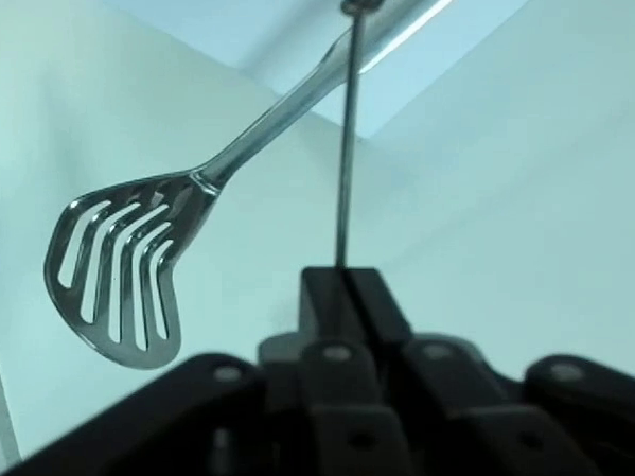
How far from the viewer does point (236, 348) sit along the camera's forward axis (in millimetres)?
536

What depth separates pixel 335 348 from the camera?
13.0 cm

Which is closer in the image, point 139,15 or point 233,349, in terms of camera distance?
point 139,15

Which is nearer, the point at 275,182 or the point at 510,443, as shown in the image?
the point at 510,443

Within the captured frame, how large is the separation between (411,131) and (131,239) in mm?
192

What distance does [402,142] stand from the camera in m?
0.493

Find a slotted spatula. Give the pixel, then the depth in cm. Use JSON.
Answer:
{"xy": [136, 272], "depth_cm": 39.5}

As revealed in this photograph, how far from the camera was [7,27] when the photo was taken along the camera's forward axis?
2.553ft

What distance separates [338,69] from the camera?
0.319m

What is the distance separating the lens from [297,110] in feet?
1.105

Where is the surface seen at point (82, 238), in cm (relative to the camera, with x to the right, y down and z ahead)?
(-11.9, 0.0, 38.0)

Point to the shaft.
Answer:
[348, 156]

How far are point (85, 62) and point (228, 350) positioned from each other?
0.323 m

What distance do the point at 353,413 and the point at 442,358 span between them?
0.030 meters

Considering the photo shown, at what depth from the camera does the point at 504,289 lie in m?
0.443

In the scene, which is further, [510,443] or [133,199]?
[133,199]

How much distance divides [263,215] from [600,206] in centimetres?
21.7

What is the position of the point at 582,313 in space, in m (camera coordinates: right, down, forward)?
(0.131, 0.038, 0.419)

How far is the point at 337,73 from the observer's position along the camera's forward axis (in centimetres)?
32.0
